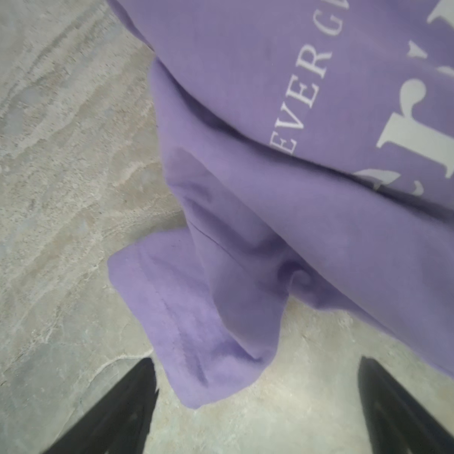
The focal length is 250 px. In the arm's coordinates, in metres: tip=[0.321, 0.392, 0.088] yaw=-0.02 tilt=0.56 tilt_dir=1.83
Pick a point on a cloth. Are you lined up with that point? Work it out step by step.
Cloth: at (401, 150)
Where the gripper would land: (267, 336)
Gap right in the picture ≈ 0.056 m
Gap up in the picture ≈ 0.078 m
Picture right, in the arm's axes = (cos(yaw), sin(yaw)) = (cos(-0.02), sin(-0.02)) = (1.000, -0.020)
Picture up, in the arm's axes = (-sin(yaw), cos(yaw)) = (0.020, 1.000)
Move = gap right × picture right + gap up × picture up = 0.056 × (1.000, -0.020) + 0.078 × (0.020, 1.000) = (0.058, 0.077) m
Target = tip + move = (0.321, 0.392) + (0.058, 0.077) = (0.379, 0.469) m
Distance to move = √(0.058² + 0.077²) = 0.096 m
Lined up (within 0.02 m)? 0.096 ≥ 0.02, so no
